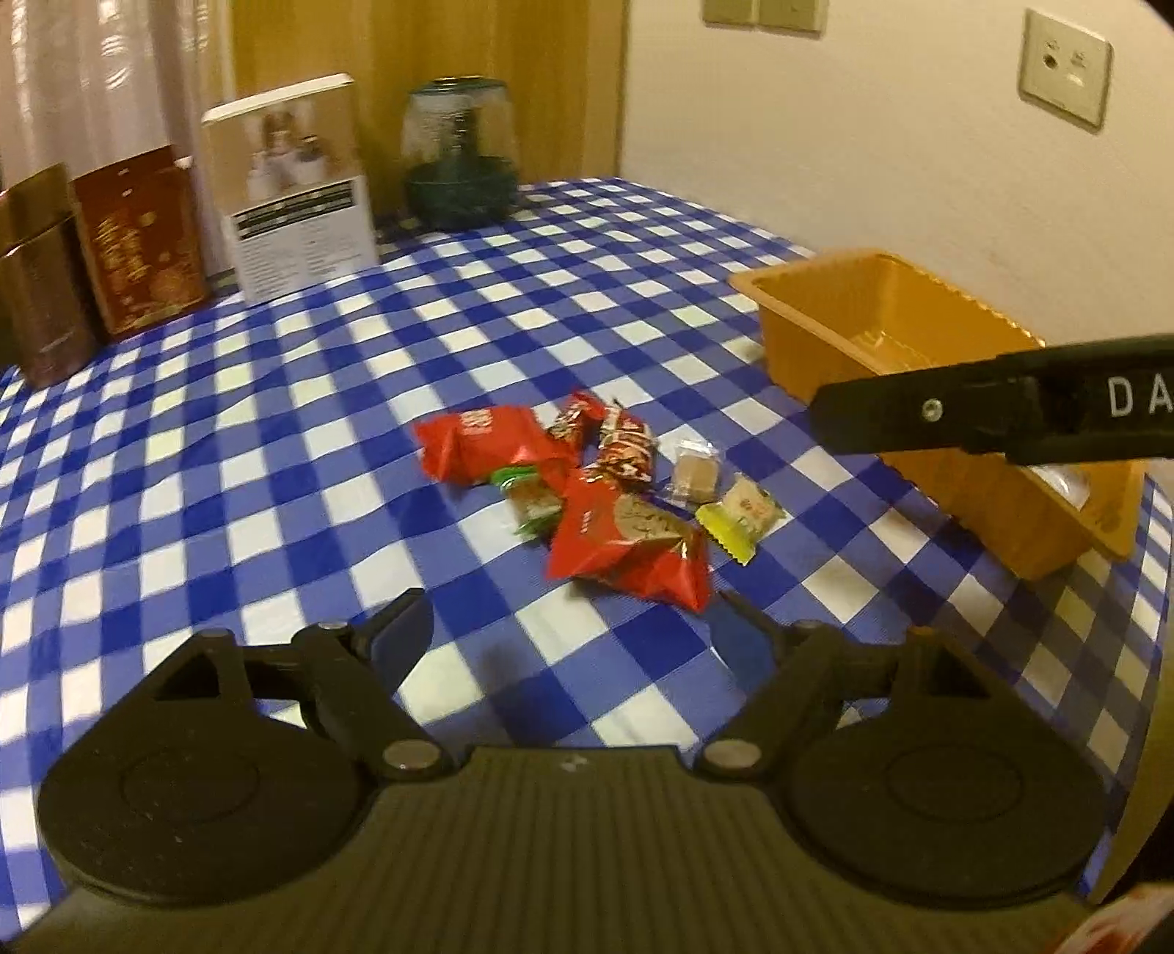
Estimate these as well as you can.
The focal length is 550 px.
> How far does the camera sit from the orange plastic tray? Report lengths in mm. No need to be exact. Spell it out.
three hundred seventy-four millimetres
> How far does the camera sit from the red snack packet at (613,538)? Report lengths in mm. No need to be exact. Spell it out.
two hundred six millimetres
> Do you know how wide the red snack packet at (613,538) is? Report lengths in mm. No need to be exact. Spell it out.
thirty-seven millimetres
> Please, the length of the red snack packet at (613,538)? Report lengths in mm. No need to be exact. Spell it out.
sixty-one millimetres
